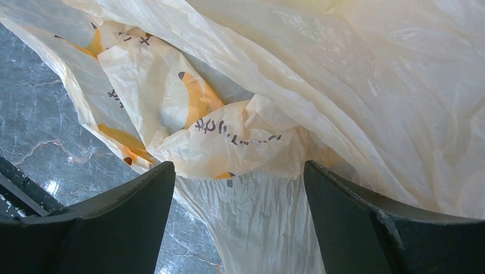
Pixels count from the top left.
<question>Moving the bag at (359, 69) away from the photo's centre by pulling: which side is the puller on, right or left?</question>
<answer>right</answer>
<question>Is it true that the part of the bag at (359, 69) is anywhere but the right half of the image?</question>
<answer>no</answer>
